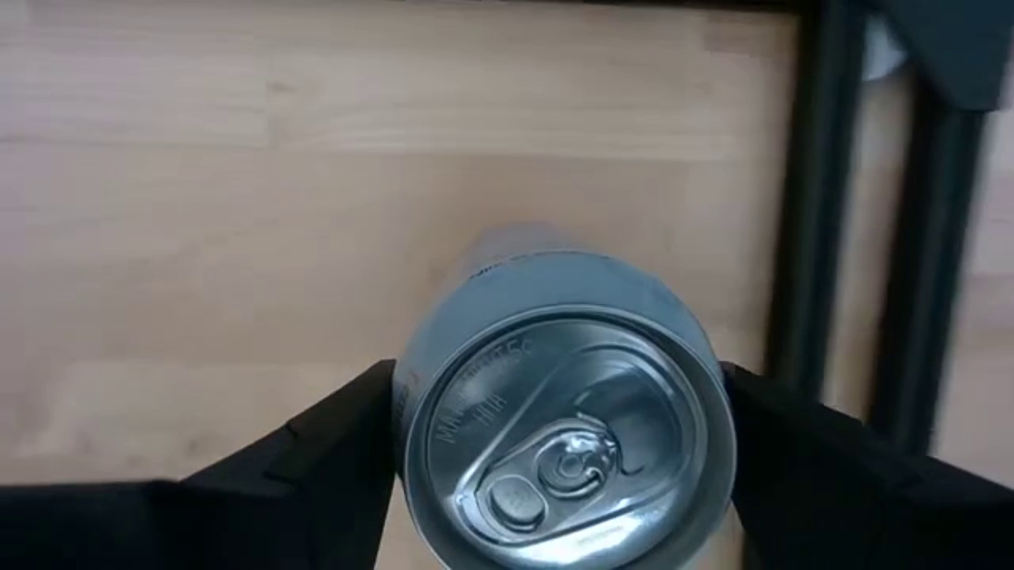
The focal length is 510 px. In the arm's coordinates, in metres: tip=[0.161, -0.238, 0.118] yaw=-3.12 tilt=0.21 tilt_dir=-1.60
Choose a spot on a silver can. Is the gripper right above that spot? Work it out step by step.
Silver can: at (564, 420)
Spot straight below the gripper: (557, 376)
Offset right in the picture ~ -0.002 m
Offset up in the picture ~ 0.001 m
Picture right, in the arm's axes = (cos(yaw), sin(yaw)) = (cos(-3.12), sin(-3.12)) = (-1.000, -0.022)
Picture up, in the arm's axes = (-sin(yaw), cos(yaw)) = (0.022, -1.000)
Move = offset right * picture right + offset up * picture up = -0.002 * (-1.000, -0.022) + 0.001 * (0.022, -1.000) = (0.002, -0.001) m
Goal = tip + move = (0.161, -0.238) + (0.002, -0.001) = (0.163, -0.239) m
Distance to move = sqrt(0.002**2 + (-0.001)**2) = 0.002 m
Lined up (within 0.02 m)? 0.002 < 0.02, so yes
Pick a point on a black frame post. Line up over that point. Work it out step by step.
Black frame post: at (816, 206)
Spot straight below the gripper: (557, 376)
Offset right in the picture ~ 0.122 m
Offset up in the picture ~ 0.037 m
Picture right, in the arm's axes = (cos(yaw), sin(yaw)) = (cos(-3.12), sin(-3.12)) = (-1.000, -0.022)
Picture up, in the arm's axes = (-sin(yaw), cos(yaw)) = (0.022, -1.000)
Move = offset right * picture right + offset up * picture up = 0.122 * (-1.000, -0.022) + 0.037 * (0.022, -1.000) = (-0.121, -0.040) m
Goal = tip + move = (0.161, -0.238) + (-0.121, -0.040) = (0.040, -0.278) m
Distance to move = sqrt((-0.121)**2 + (-0.040)**2) = 0.127 m
Lined up before the move (within 0.02 m)? 0.127 >= 0.02, so no
